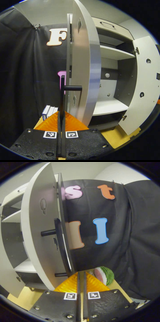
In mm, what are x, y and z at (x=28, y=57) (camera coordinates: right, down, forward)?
(-477, -255, 509)

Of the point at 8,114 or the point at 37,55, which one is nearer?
the point at 8,114

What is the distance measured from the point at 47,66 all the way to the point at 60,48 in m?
0.247

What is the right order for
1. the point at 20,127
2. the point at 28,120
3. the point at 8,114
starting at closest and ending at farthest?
the point at 8,114
the point at 20,127
the point at 28,120

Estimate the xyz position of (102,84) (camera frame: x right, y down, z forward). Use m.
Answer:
(0.216, 0.049, 0.649)

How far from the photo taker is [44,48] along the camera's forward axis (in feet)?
1.999

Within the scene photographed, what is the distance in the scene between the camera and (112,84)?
664 mm

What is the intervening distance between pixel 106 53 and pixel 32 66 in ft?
2.247

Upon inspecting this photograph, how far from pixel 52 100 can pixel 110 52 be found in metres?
0.737

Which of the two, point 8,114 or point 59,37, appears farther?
point 59,37

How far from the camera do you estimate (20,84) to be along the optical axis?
1.452 feet

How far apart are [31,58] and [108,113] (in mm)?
859

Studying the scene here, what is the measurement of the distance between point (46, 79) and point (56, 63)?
221 mm

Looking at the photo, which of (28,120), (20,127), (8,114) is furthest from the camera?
(28,120)

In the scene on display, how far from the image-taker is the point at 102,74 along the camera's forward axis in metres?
0.631

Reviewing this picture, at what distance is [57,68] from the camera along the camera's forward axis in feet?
2.199

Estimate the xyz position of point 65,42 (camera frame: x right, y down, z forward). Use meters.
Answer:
(-0.128, -0.443, 0.635)

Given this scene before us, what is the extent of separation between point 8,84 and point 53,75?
44.3cm

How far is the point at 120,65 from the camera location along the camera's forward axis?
0.588 m

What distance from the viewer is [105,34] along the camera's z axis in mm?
373

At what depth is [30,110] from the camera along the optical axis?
53.5 centimetres

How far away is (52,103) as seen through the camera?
0.706m

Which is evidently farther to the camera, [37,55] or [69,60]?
[37,55]
